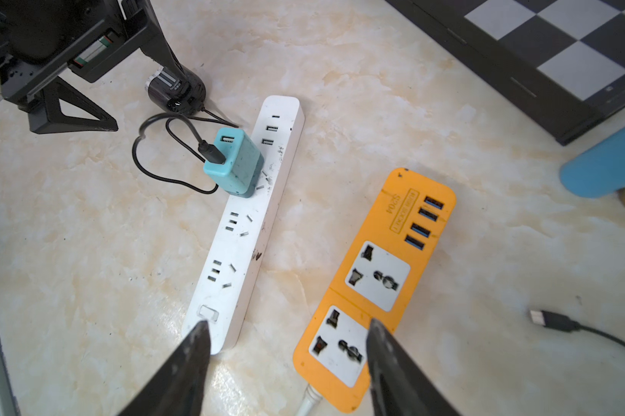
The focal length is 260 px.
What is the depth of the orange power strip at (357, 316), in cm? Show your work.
True size ≈ 15.9 cm
Edge pixels: (319, 392), (427, 177)
Size in pixels = √((427 - 319)² + (392 - 177)²) = 241 px
Depth = focal length × true size / size in pixels = 260 × 15.9 / 241 = 17.2 cm
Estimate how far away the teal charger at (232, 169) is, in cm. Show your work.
True size ≈ 4.5 cm
Edge pixels: (224, 189), (247, 135)
Size in pixels = √((247 - 224)² + (189 - 135)²) = 59 px
Depth = focal length × true size / size in pixels = 260 × 4.5 / 59 = 19.8 cm
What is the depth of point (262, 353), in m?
0.210
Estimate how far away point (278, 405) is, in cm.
19.5
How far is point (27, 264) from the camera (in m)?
0.306
